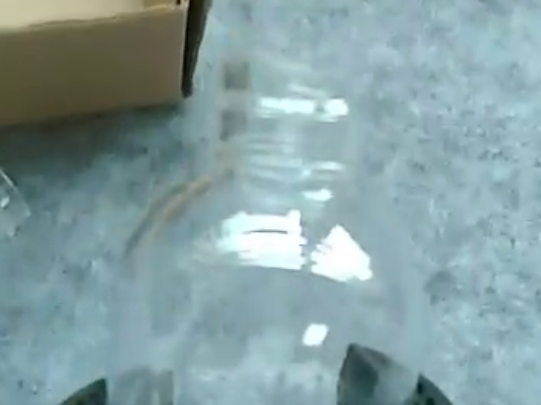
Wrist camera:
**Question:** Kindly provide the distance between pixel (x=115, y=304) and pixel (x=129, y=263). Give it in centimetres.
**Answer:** 1.0 cm

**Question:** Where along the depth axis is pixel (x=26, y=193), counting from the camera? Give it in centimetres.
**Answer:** 16.7 cm

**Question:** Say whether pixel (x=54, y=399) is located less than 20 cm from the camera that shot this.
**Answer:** yes

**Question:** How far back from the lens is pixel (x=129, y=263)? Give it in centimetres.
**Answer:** 16.1 cm

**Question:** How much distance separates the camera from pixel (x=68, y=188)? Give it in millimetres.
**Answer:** 169 mm

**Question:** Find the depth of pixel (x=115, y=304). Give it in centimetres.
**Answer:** 15.7 cm

